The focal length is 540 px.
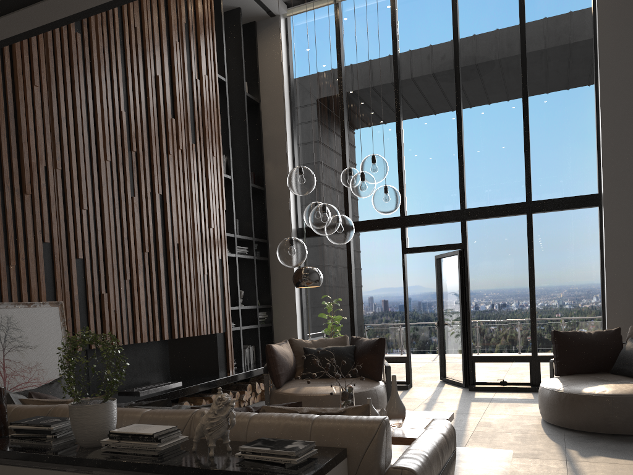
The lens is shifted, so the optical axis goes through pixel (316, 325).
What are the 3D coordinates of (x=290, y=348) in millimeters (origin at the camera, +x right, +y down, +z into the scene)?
(-322, 280, 6627)

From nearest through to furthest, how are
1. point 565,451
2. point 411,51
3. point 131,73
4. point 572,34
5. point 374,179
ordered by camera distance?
point 374,179
point 565,451
point 131,73
point 572,34
point 411,51

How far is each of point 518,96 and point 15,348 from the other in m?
6.71

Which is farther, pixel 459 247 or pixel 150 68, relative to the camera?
pixel 459 247

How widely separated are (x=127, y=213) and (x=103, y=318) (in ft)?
3.71

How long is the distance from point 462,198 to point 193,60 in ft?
12.9

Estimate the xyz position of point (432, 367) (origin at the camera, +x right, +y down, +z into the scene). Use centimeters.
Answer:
(218, 79, 1016)

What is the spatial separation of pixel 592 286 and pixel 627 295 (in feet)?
1.55

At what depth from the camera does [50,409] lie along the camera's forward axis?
10.1ft

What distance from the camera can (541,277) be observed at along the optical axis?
726 centimetres

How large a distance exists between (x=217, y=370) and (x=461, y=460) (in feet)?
12.0

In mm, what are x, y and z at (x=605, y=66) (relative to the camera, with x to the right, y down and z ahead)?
(3516, -3152, 6584)

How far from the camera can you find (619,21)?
6.50 m

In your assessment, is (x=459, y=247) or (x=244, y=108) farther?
(x=244, y=108)

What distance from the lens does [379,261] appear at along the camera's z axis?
815cm

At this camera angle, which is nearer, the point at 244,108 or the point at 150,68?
the point at 150,68

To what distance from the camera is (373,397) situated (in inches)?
229

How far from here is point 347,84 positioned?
26.8 ft

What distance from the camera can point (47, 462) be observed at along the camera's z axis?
8.06ft

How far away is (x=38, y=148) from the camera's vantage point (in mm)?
4576

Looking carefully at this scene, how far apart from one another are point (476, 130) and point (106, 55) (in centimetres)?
480

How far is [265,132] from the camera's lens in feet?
27.8

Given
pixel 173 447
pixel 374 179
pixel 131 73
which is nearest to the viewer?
pixel 173 447
